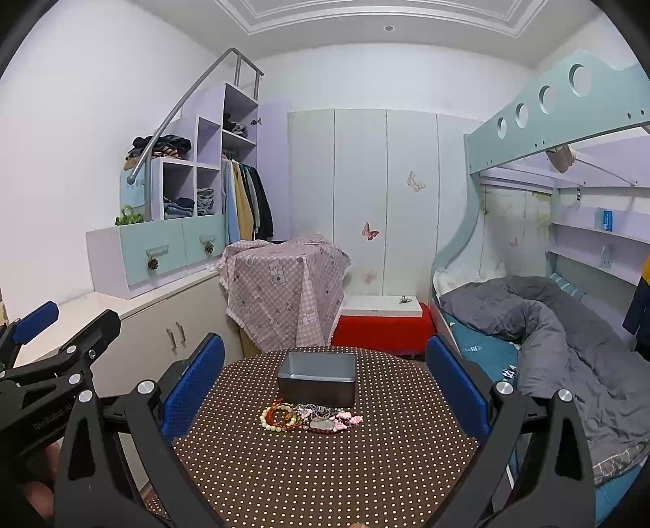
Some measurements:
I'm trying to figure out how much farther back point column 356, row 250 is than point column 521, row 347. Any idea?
by 1.03 metres
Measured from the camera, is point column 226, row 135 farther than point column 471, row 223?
no
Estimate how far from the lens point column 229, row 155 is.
Point column 229, row 155 sits about 1.68 metres away.
